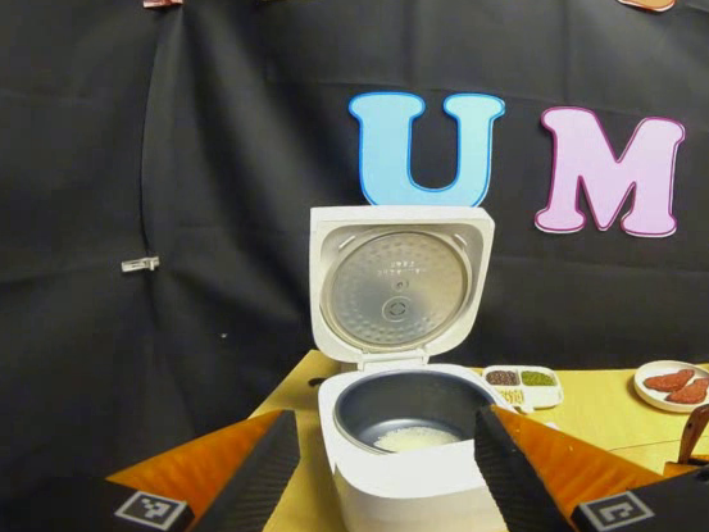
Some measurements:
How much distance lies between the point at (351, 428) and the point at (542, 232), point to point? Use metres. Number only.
0.596

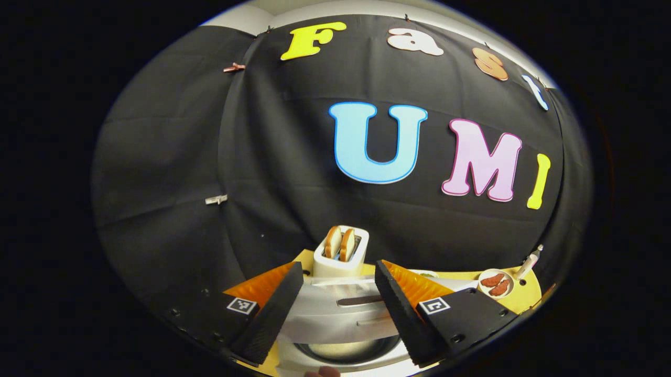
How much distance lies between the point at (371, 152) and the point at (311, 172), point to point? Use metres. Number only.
0.230

